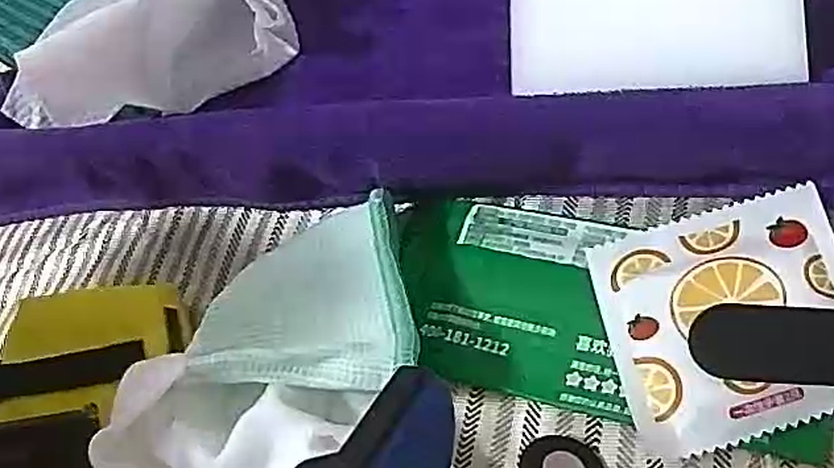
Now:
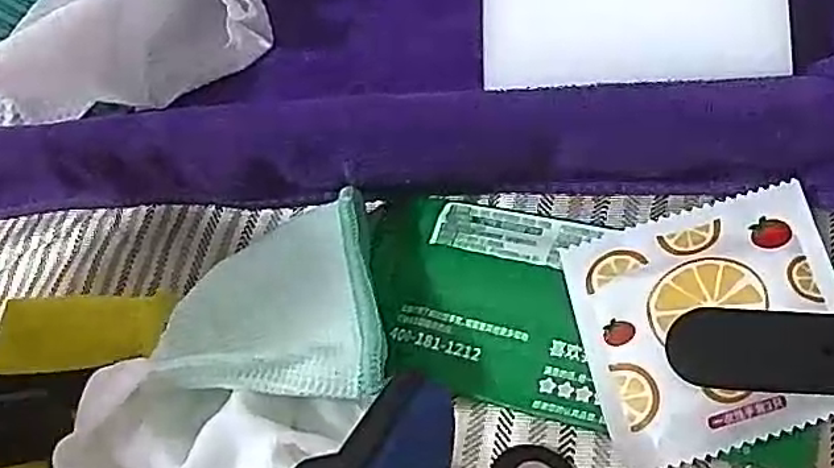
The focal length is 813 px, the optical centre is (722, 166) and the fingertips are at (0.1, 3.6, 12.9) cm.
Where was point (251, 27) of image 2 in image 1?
[278, 34]
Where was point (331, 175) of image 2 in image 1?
[360, 178]
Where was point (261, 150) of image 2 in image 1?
[287, 154]
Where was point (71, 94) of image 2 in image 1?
[99, 98]
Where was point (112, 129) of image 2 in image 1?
[140, 133]
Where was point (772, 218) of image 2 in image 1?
[789, 218]
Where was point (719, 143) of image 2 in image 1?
[736, 148]
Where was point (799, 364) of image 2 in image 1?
[815, 357]
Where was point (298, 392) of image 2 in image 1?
[332, 386]
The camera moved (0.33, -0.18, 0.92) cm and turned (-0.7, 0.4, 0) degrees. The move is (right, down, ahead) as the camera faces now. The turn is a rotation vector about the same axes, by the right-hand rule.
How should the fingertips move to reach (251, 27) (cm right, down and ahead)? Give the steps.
Same point in image 1: (278, 34)
Lens distortion: too large to triangulate
Estimated depth ≈ 24.8 cm
Right of the camera ≈ -16.5 cm
Down from the camera ≈ -4.9 cm
Offset = (right, down, depth) - fingertips = (-16.5, -4.9, 24.8) - (0.1, 3.6, 12.9) = (-16.6, -8.5, 11.9) cm
Is that point where the fingertips would close? no
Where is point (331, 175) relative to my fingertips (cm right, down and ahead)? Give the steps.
Same point in image 1: (360, 178)
Lens distortion: too large to triangulate
Estimated depth ≈ 20.7 cm
Right of the camera ≈ -10.8 cm
Down from the camera ≈ 0.3 cm
Offset = (right, down, depth) - fingertips = (-10.8, 0.3, 20.7) - (0.1, 3.6, 12.9) = (-10.9, -3.3, 7.8) cm
Is that point where the fingertips would close? no
